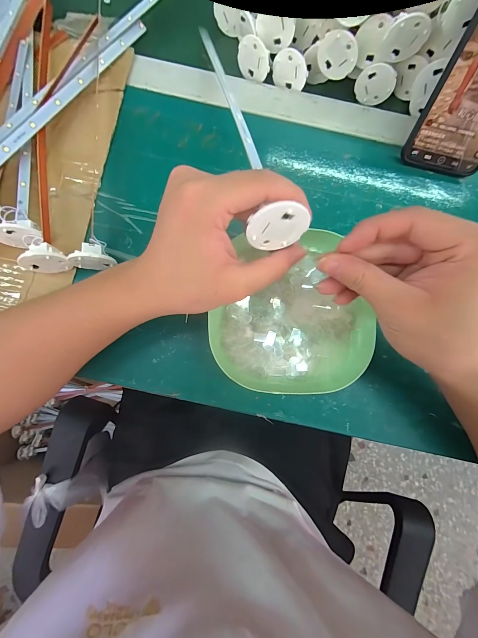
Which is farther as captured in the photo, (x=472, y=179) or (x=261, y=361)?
(x=472, y=179)

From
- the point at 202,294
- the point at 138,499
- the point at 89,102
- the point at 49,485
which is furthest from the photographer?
the point at 49,485

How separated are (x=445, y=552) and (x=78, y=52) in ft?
5.175

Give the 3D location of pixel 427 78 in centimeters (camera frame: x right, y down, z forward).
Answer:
(18.2, -23.1, 25.9)

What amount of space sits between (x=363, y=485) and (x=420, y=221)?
1101 millimetres

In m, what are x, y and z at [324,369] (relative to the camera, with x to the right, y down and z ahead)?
(0.076, 0.044, 0.238)

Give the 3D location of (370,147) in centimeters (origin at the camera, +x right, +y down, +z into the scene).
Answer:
(13.9, -18.1, 28.4)

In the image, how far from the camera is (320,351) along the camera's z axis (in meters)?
0.242

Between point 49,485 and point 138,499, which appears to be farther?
point 49,485

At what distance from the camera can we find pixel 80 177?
0.262 meters

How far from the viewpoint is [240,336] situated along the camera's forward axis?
0.242 m

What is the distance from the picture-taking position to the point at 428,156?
271 mm

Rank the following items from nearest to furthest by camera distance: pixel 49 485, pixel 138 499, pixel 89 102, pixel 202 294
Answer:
pixel 202 294, pixel 89 102, pixel 138 499, pixel 49 485

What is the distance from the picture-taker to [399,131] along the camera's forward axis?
0.951 ft

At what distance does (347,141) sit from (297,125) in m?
0.056

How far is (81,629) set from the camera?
0.182 metres

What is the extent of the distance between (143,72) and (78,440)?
1.520 ft

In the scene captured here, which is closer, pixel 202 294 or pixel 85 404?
pixel 202 294

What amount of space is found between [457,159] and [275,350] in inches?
10.43

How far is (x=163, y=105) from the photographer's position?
284mm

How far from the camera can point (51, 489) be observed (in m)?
0.377

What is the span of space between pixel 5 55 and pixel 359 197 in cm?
38.1

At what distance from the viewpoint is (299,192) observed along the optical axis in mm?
161
